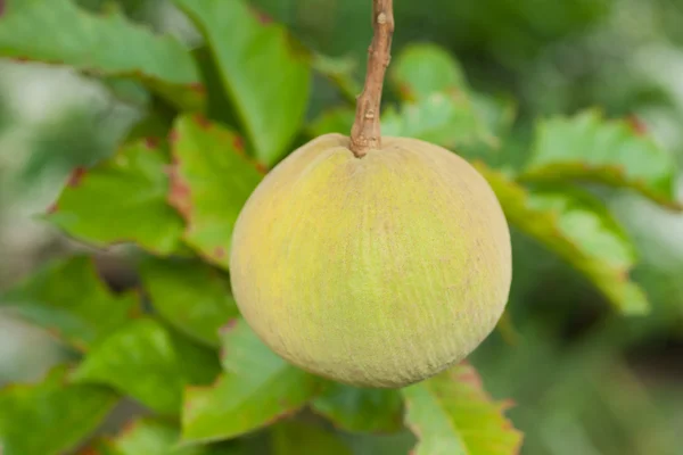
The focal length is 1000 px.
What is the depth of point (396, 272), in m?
0.267
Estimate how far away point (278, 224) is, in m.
0.273
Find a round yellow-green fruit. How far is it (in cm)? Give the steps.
Pixel: (371, 262)
Opposite edges: (230, 259), (510, 262)
Span in the image = √((510 - 230)² + (262 - 259)²) = 280 px
Actual span ≈ 7.6 cm
Distance = focal length · actual span / span in the image = 1000 · 7.6 / 280 = 27.1 cm
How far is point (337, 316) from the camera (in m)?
0.269
